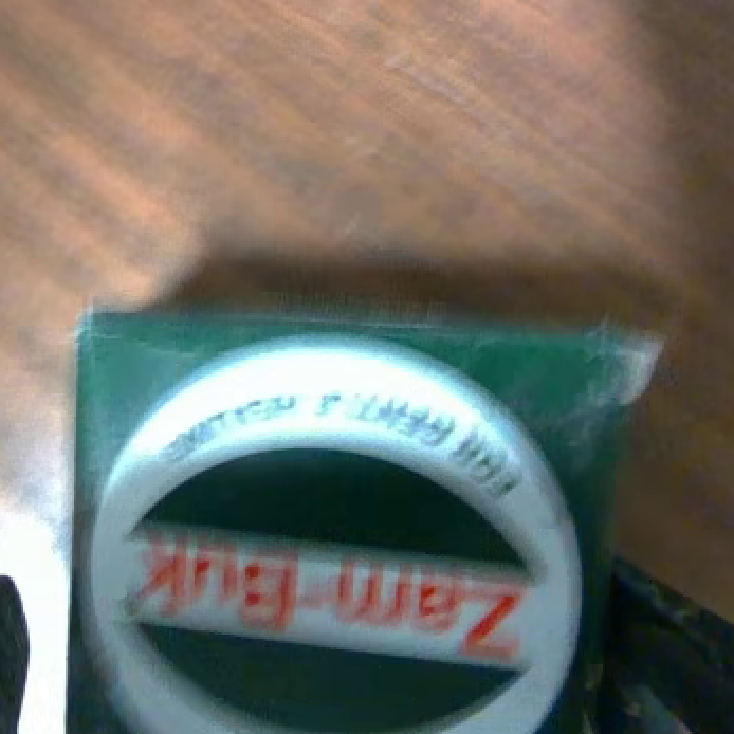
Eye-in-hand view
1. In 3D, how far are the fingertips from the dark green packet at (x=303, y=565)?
22 mm.
